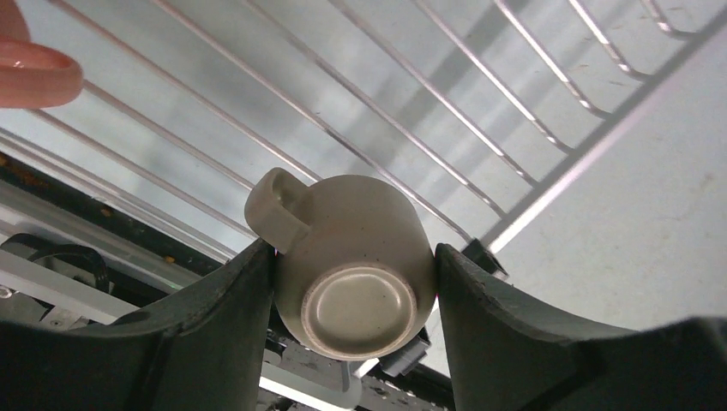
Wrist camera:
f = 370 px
**Is the surface at column 176, row 187 further away from the camera than the surface at column 206, row 320? (Y/N)**
Y.

**Is the surface at column 388, row 32 further away from the camera than the surface at column 580, row 252? (Y/N)**
N.

**Is the surface at column 242, row 378 further away from the camera than the surface at column 50, row 120? (Y/N)**
N.

**What's the distance to the surface at column 152, row 25 from the camera position? Round it.**
I'd estimate 0.19 m.

